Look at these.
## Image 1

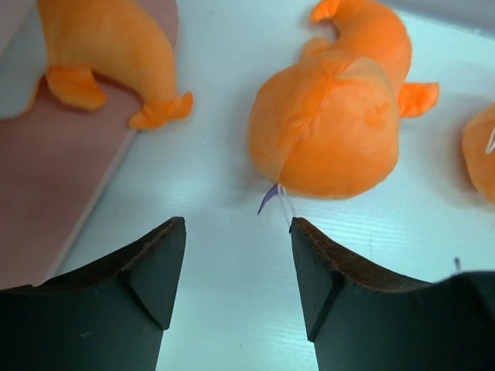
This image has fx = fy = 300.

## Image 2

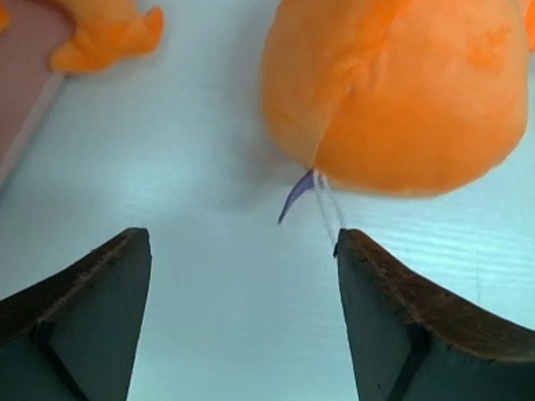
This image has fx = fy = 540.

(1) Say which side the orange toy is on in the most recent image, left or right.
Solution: right
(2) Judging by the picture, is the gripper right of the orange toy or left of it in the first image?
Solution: left
